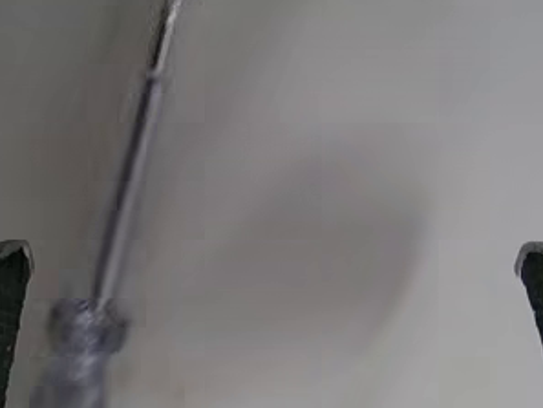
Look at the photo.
Query: How far into the scene is the screwdriver at (105, 321), counting from the camera, in mm? Digits only.
Result: 113
Query: 300 mm: is the surface at (434, 167) farther than that from the camera?
Result: no
Query: Tell me how far into the scene the surface at (139, 205) sits, measured from the camera. [mm] Digits only.
Result: 110
Query: distance camera the surface at (350, 370)
[mm] Digits only.
Result: 124
Query: how far away is the surface at (167, 405) from the camera in this shot
[mm] Digits only.
Result: 119
